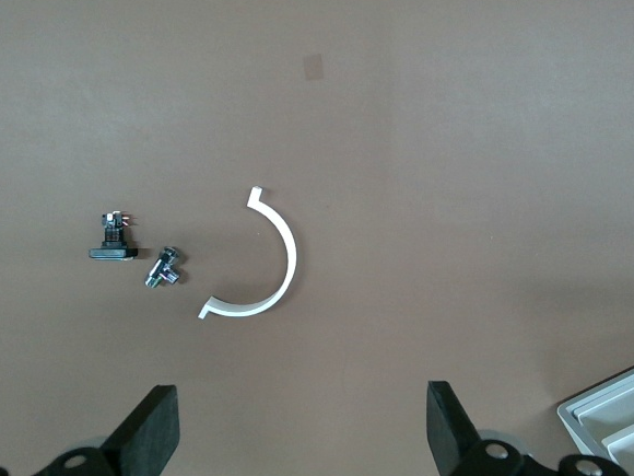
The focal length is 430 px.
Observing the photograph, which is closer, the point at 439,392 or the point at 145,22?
the point at 439,392

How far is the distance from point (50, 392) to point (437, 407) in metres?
0.71

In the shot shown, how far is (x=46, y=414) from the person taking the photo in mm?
664

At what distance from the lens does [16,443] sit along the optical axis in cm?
67.9

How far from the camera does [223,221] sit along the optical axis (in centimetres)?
57.7

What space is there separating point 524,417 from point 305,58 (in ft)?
1.87

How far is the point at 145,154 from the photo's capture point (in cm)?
57.1

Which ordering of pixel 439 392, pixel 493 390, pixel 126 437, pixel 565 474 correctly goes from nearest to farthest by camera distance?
pixel 565 474 → pixel 126 437 → pixel 439 392 → pixel 493 390

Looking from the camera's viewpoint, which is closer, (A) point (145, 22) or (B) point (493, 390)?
(A) point (145, 22)

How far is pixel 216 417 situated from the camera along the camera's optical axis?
2.081ft

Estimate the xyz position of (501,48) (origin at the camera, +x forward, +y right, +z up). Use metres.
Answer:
(0.500, 0.223, 0.229)

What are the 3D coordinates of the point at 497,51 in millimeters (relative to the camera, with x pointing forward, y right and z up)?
(502, 220, 226)

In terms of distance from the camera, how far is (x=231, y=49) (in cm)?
53.3

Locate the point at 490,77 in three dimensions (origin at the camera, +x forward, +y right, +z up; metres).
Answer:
(0.508, 0.212, 0.197)

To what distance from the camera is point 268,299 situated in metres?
0.59

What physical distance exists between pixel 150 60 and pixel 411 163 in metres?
0.36

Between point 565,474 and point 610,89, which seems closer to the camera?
point 565,474

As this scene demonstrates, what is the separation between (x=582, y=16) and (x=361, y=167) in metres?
0.32

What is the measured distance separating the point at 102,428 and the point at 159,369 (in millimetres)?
143

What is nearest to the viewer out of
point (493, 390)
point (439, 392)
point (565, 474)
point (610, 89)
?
point (565, 474)

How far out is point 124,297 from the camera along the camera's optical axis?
61.3cm

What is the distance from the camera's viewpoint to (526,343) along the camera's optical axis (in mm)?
566
